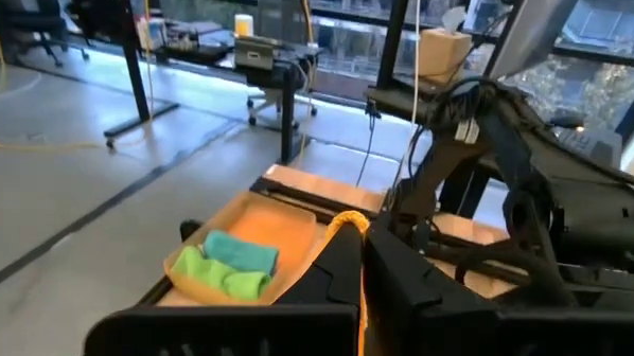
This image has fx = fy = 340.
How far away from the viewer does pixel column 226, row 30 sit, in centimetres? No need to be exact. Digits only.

248

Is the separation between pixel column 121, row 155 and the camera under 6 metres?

Yes.

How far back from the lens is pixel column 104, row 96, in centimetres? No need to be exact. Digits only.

320

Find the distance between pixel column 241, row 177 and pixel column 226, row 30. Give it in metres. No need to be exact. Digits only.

1.07

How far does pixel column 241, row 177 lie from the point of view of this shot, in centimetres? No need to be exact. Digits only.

237

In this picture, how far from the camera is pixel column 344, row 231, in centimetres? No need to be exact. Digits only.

10

